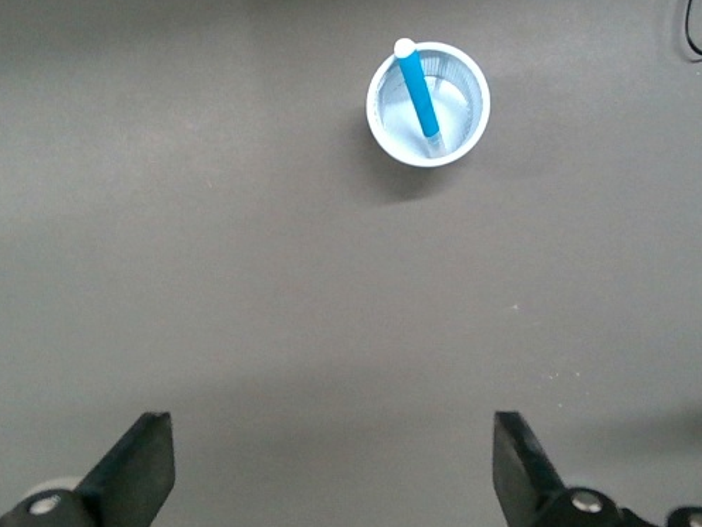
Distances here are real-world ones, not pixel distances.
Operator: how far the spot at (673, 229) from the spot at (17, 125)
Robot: around 63.1 cm
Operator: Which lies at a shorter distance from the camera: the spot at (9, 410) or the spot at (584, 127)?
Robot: the spot at (584, 127)
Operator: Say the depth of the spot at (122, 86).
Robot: around 51.9 cm
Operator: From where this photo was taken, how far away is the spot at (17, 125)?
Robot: around 53.3 cm
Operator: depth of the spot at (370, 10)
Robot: around 48.8 cm
